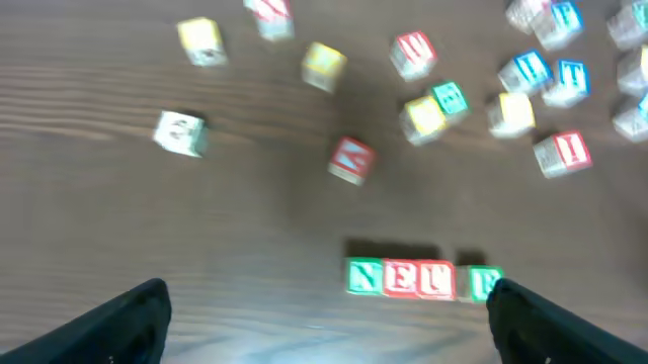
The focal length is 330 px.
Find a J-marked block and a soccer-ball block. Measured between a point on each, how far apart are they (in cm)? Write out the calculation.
J-marked block: pixel (325, 61), depth: about 32.3 cm
Soccer-ball block: pixel (198, 33), depth: about 32.1 cm
Difference in the image plane: about 12.7 cm
Depth difference = 32.3 - 32.1 = 0.2 cm
Total distance = sqrt(difference in the image plane^2 + depth difference^2) = sqrt(12.7^2 + 0.2^2) = 12.7 cm
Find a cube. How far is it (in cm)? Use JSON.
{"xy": [561, 151], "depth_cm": 31.4}
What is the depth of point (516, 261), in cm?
31.5
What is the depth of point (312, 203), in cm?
31.9
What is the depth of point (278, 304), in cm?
29.4
